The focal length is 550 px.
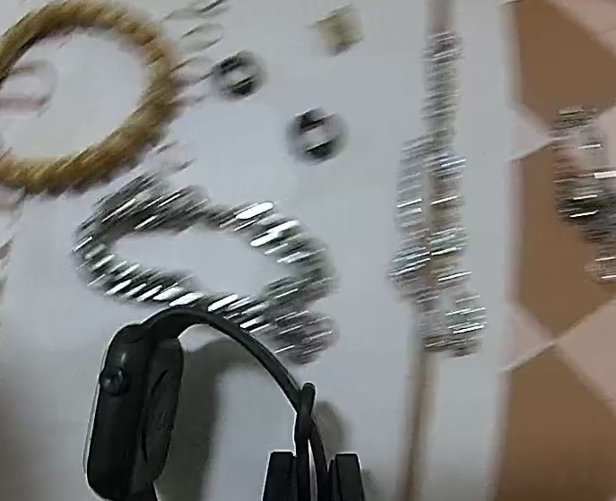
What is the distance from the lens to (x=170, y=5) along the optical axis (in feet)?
0.472

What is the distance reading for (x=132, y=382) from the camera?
104 millimetres

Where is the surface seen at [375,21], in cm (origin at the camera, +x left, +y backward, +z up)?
(-1.8, -13.9, 6.2)

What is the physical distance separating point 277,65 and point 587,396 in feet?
0.359

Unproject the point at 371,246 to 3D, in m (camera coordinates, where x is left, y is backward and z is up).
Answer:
(-0.014, -0.122, 0.001)

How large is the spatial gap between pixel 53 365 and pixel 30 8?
0.369ft

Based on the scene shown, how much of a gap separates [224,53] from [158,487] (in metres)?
0.108

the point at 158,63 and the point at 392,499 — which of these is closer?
the point at 392,499

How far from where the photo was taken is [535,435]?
110 millimetres

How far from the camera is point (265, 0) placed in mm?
143

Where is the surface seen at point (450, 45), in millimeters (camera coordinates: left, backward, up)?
(-37, -136, 55)

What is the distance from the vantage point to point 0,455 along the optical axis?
0.369 ft

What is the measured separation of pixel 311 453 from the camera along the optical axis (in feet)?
0.353

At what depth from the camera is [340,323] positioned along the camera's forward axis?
118 mm

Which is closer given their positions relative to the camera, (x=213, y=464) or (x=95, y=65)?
(x=213, y=464)

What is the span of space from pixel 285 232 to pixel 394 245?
0.080ft

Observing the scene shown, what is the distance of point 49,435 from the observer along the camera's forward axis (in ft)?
0.373

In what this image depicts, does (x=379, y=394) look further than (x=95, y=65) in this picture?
No

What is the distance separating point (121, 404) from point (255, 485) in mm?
34

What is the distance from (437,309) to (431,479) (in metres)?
0.037

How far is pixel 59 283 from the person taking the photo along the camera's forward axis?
0.404 ft
